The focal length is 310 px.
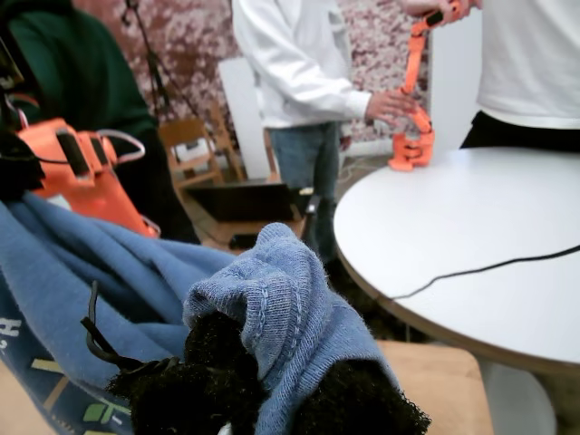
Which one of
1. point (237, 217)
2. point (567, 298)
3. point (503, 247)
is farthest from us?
point (237, 217)

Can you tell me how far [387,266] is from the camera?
0.524 m

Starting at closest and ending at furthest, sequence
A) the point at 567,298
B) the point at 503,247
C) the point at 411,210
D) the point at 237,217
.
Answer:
the point at 567,298
the point at 503,247
the point at 411,210
the point at 237,217

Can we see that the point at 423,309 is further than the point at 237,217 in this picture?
No

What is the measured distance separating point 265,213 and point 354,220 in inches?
11.34

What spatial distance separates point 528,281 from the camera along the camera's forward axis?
0.439 m

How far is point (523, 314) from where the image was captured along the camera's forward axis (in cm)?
39.8

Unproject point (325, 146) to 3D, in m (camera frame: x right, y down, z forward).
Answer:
(0.119, -0.233, 1.093)

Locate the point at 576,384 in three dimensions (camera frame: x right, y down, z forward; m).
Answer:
(0.867, 0.523, 0.938)

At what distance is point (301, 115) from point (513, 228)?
24.14 inches

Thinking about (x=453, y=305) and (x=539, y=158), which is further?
(x=539, y=158)

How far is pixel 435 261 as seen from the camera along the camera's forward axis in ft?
1.681

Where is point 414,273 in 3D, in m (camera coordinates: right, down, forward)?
(0.195, 0.095, 0.499)

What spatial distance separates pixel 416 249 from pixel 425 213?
125 millimetres

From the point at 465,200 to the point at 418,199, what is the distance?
90 mm

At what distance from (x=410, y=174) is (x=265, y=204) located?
0.384m

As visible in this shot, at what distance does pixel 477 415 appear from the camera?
1.061ft

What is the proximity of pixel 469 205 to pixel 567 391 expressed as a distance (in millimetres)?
790

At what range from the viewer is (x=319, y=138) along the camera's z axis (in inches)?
39.92

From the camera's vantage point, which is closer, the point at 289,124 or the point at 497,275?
the point at 497,275

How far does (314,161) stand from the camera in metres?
1.056

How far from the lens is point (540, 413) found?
906 millimetres

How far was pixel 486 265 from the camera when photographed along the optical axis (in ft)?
1.580
